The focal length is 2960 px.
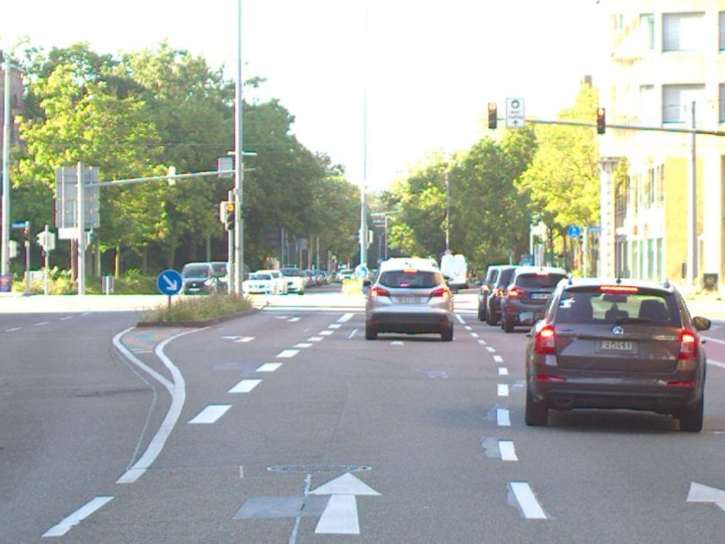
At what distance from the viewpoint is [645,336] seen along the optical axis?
1078 inches

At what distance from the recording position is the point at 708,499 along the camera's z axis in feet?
62.4

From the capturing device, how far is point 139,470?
21541 mm

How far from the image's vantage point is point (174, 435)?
85.1 ft

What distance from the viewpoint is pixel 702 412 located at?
2769 cm

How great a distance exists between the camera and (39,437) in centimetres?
2655

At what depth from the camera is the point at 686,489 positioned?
19947mm

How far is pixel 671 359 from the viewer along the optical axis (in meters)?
27.5

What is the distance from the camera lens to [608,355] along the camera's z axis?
90.3 feet

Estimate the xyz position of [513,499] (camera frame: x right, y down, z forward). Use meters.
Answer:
(0.95, 1.42, 18.70)
